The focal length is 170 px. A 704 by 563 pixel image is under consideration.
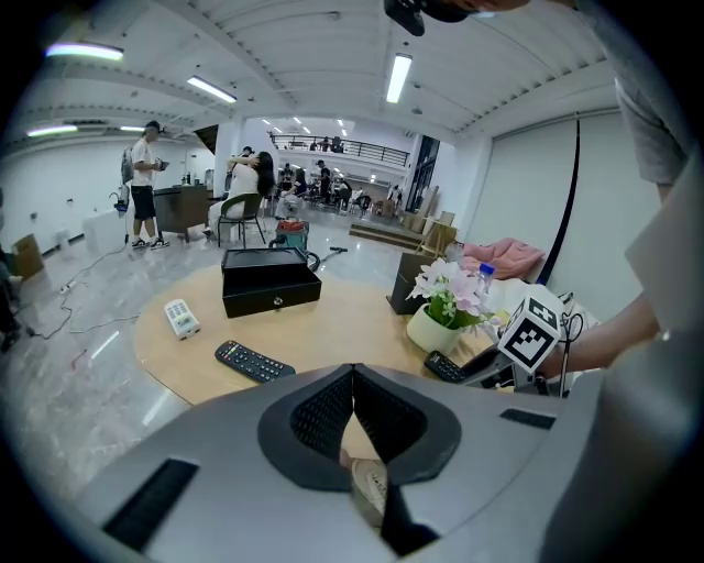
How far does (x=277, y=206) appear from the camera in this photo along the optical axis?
354.5cm

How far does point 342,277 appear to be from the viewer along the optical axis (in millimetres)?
1652

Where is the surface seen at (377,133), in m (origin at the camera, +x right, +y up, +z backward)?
(0.832, 4.563, -3.993)

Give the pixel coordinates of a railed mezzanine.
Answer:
[330,145]

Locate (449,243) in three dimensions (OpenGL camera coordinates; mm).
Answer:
(1706, 696, -2584)

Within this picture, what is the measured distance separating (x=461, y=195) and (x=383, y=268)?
2382 millimetres

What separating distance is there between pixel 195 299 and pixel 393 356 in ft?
1.680

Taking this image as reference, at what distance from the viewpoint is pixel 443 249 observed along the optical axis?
100.84 inches

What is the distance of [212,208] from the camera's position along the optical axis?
5.201 feet

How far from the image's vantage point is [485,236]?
220.6 centimetres

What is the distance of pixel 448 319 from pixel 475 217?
324.1 centimetres

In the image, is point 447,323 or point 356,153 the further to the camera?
point 356,153

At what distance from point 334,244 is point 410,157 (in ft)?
14.116

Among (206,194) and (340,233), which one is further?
(340,233)

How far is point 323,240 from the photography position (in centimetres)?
273.3

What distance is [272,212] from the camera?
3897mm

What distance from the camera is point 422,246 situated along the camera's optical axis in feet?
8.420

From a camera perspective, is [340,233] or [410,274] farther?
[340,233]
